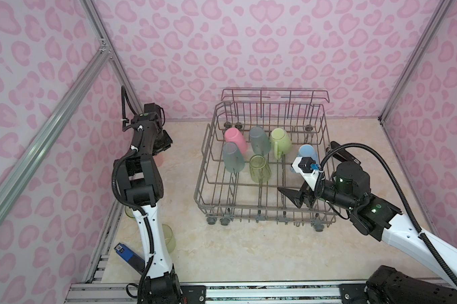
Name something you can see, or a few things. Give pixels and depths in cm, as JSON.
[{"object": "pink plastic cup", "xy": [233, 134], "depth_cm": 98.2}, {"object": "cream green-handled mug", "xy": [281, 141], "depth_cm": 97.0}, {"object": "teal textured plastic cup", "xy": [260, 143], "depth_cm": 101.1}, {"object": "green transparent glass cup", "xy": [259, 169], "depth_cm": 90.9}, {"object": "grey wire dish rack", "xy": [252, 142], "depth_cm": 101.7}]
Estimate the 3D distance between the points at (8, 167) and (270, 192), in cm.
75.8
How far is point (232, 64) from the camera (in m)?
1.042
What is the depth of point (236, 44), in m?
0.980
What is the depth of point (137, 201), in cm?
63.9
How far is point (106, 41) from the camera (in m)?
0.918
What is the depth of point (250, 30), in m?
0.939
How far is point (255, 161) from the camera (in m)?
0.931
